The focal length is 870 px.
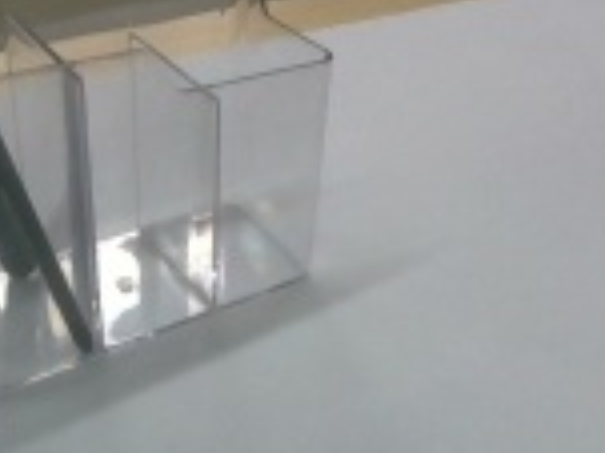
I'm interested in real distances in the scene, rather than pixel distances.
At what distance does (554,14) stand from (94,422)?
432mm

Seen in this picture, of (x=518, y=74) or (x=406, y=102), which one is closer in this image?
(x=406, y=102)

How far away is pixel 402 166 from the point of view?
0.387 meters

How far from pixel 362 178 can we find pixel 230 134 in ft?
0.423

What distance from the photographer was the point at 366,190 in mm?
368

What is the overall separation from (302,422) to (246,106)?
0.095 meters

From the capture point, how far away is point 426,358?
0.932 feet

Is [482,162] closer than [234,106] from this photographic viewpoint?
No

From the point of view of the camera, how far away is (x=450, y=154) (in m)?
0.399

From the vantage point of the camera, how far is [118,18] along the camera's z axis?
0.927 ft

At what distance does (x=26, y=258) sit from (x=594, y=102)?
326mm

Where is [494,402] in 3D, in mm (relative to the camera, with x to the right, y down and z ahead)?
(60, 55, 270)

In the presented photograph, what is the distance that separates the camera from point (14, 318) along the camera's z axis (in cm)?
24.6

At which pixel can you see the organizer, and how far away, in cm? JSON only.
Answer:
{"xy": [110, 170], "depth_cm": 23.8}

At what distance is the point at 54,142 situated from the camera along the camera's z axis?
0.223 meters

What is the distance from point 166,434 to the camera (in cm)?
24.9

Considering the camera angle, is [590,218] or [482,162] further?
[482,162]

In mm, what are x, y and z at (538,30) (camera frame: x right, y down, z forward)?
(147, -123, 539)
